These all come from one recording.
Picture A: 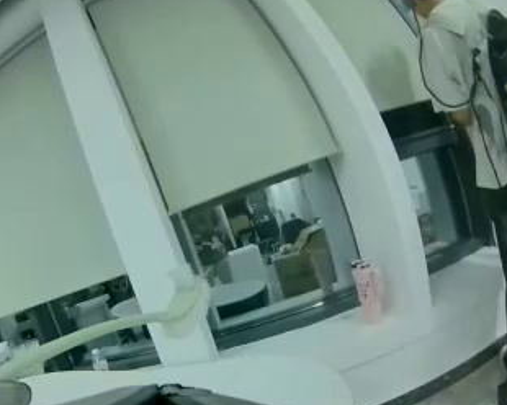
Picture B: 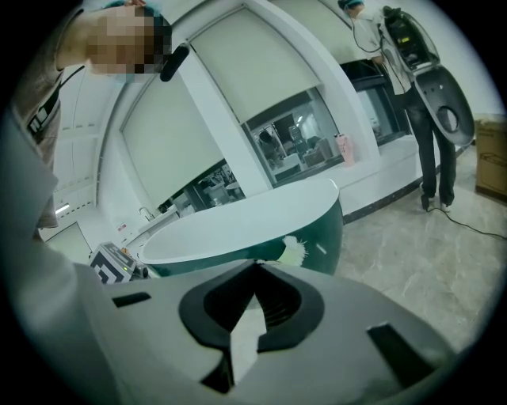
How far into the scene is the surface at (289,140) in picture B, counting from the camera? ~41.5 inches
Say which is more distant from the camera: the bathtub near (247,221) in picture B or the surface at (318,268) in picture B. the bathtub near (247,221) in picture B
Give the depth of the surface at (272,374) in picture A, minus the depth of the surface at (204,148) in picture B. -13.2 inches
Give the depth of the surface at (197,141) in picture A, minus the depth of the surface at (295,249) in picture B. 30.1 inches
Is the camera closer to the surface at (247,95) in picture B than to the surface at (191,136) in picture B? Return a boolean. true
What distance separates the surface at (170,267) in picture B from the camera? ~16.9 inches
